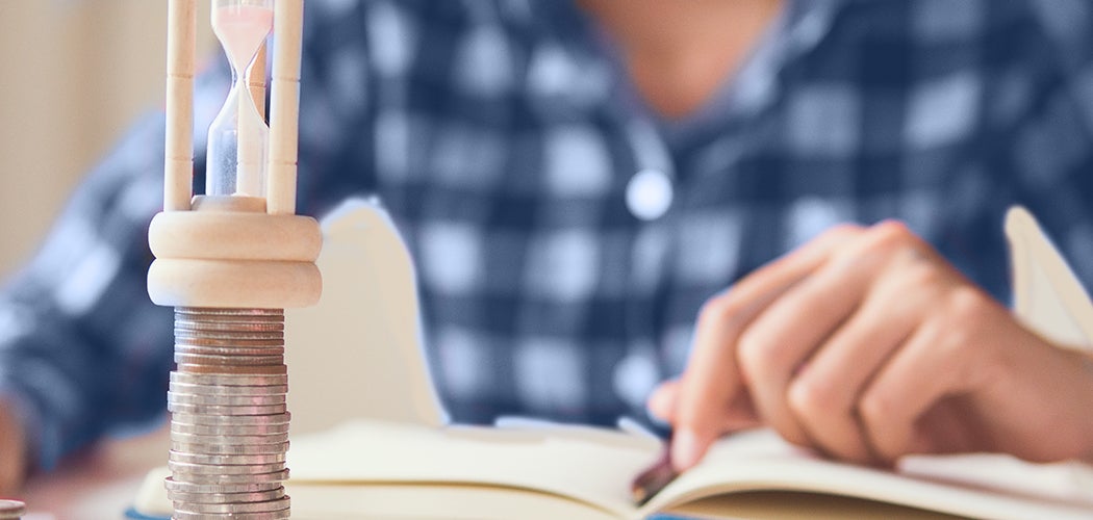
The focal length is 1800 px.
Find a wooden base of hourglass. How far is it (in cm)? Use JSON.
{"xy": [233, 256], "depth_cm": 37.9}
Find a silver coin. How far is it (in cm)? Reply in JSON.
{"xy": [226, 478], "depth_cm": 37.4}
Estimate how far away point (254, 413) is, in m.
0.375
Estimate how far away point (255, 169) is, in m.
0.401
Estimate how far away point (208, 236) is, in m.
0.378
